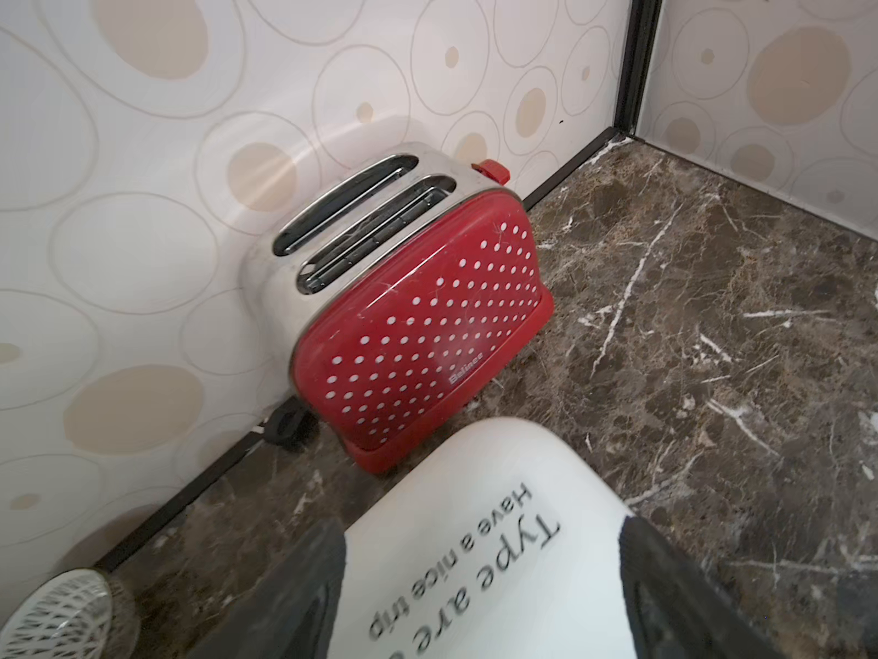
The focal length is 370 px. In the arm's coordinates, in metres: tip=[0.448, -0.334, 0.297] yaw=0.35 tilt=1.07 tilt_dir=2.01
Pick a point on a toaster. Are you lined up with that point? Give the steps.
Toaster: pixel (398, 296)
Going straight down, the gripper lands at: (504, 557)
Error right in the picture ≈ -0.078 m
Error up in the picture ≈ 0.163 m
Picture right, in the arm's axes = (cos(yaw), sin(yaw)) = (cos(0.35), sin(0.35)) = (0.939, 0.343)
Picture up, in the arm's axes = (-sin(yaw), cos(yaw)) = (-0.343, 0.939)
Move = error right · picture right + error up · picture up = -0.078 · (0.939, 0.343) + 0.163 · (-0.343, 0.939) = (-0.129, 0.126) m
New position = tip + move = (0.448, -0.334) + (-0.129, 0.126) = (0.319, -0.208) m
Distance to move = √((-0.129)² + 0.126²) = 0.180 m
Lined up (within 0.02 m)? 0.180 ≥ 0.02, so no
